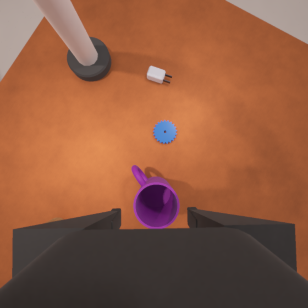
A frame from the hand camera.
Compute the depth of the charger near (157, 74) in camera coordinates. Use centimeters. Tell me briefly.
The charger near (157, 74) sits 32.1cm from the camera.
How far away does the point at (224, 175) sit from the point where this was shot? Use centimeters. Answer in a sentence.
The picture puts the point at (224, 175) at a depth of 32.5cm.
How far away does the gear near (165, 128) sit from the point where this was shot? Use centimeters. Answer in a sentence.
The distance between the camera and the gear near (165, 128) comes out to 32.4cm.
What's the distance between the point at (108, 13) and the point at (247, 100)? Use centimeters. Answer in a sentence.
The Euclidean distance from the point at (108, 13) to the point at (247, 100) measures 36.9cm.
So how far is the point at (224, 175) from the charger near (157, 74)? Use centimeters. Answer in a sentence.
In the real scene, the point at (224, 175) and the charger near (157, 74) are separated by 25.4cm, point to point.
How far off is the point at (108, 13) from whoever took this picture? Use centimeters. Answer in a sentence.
In camera coordinates, the point at (108, 13) has a depth of 34.9cm.
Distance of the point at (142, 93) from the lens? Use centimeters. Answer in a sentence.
The estimated depth of the point at (142, 93) from the camera is 33.7cm.
